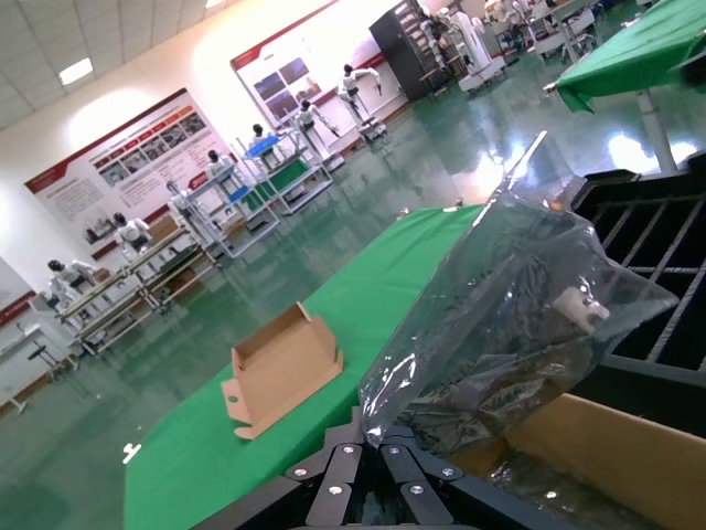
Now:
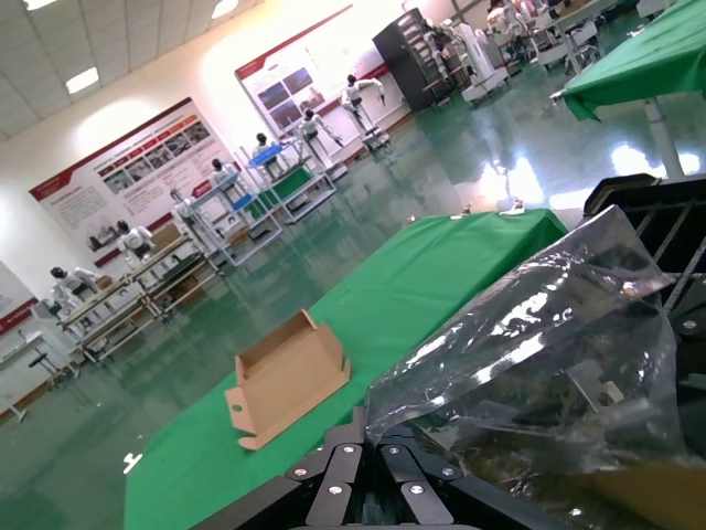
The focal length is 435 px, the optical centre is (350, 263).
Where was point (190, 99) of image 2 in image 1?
[185, 90]
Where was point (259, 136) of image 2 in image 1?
[255, 127]
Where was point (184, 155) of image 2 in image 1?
[180, 146]
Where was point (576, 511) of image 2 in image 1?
[551, 494]
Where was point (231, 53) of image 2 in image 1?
[226, 42]
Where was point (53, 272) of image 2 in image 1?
[50, 265]
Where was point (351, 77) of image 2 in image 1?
[347, 67]
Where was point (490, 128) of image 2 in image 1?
[487, 118]
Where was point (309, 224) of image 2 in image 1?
[306, 215]
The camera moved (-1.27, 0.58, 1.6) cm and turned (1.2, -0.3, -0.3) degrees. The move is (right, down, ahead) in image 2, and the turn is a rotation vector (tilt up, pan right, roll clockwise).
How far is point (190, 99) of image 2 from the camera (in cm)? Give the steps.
Same point in image 1: (185, 90)
Lens distortion: small
With the camera's turn undone = (185, 90) rotated by (-1.2, 0.3, 0.3) degrees = (190, 100)
Shift in y = 100 − 99 = 1 px, too small to triangulate
Depth by eye ≈ 829.2 cm
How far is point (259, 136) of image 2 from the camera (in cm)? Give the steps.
Same point in image 1: (255, 127)
Lens distortion: small
With the camera's turn undone = (255, 127) rotated by (-1.2, 0.3, 0.3) degrees = (259, 137)
Shift in y = 137 − 136 = 1 px, too small to triangulate
Depth by eye ≈ 797.3 cm
